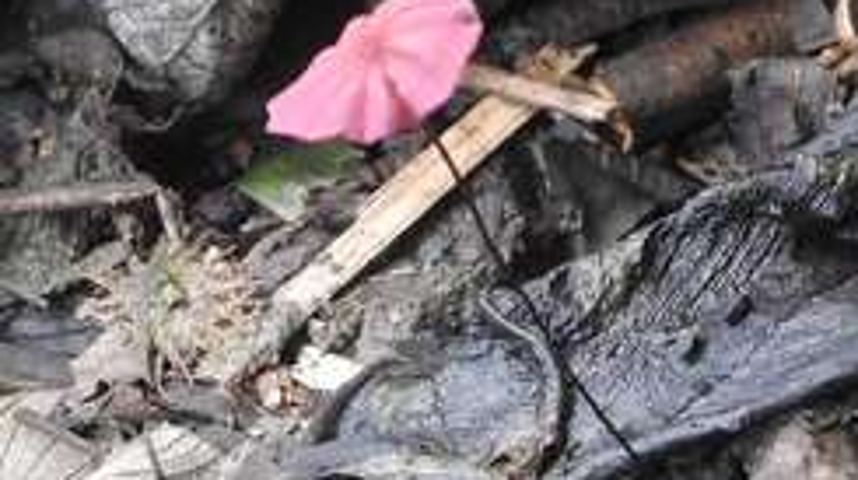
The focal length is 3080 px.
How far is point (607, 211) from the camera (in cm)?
22.2
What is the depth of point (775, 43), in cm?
22.8
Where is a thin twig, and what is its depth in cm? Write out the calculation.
Location: (541, 92)
Endpoints: (464, 75), (614, 113)
Span in pixels = sqrt((614 - 464)^2 + (113 - 75)^2) = 155 px
True span: about 1.1 cm
Distance from the camera = focal length * true span / span in pixels = 3080 * 1.1 / 155 = 21.9 cm
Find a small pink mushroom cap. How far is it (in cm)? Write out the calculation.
Location: (383, 71)
Endpoints: (281, 134), (478, 8)
Span in pixels = sqrt((478 - 281)^2 + (134 - 8)^2) = 234 px
True span: about 1.4 cm
Distance from the camera = focal length * true span / span in pixels = 3080 * 1.4 / 234 = 18.4 cm
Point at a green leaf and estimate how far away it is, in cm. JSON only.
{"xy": [299, 176], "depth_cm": 23.3}
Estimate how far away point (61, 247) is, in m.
0.235
